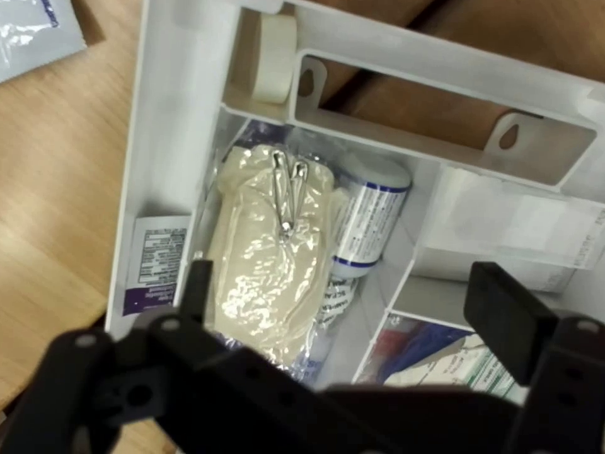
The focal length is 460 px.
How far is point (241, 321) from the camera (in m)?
0.220
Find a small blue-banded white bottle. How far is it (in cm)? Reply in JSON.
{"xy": [378, 178], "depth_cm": 19.2}
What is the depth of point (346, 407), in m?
0.086
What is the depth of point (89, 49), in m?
0.205
